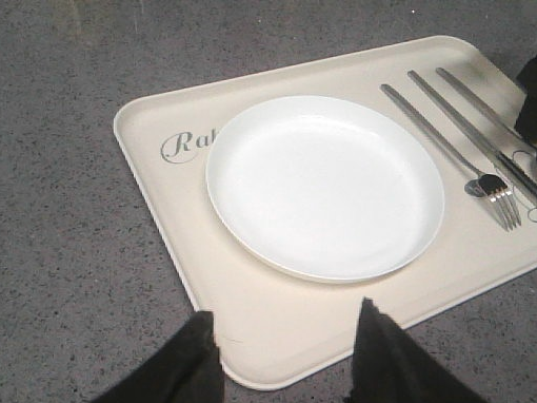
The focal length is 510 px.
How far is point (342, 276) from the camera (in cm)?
35.4
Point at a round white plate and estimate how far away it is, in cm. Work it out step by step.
Position in the image: (327, 190)
Endpoints: (210, 151), (438, 227)
Apparent size = sqrt((438 - 210)^2 + (227 - 151)^2) = 240 px
True size: about 18.1 cm
Distance = focal length * true size / apparent size = 510 * 18.1 / 240 = 38.5 cm
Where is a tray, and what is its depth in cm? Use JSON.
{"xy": [283, 326], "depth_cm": 33.5}
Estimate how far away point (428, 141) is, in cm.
45.7
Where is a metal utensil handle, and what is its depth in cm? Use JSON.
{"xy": [406, 108], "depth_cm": 47.8}
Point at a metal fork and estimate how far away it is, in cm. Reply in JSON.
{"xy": [491, 185], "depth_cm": 42.7}
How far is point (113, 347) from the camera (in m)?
0.314
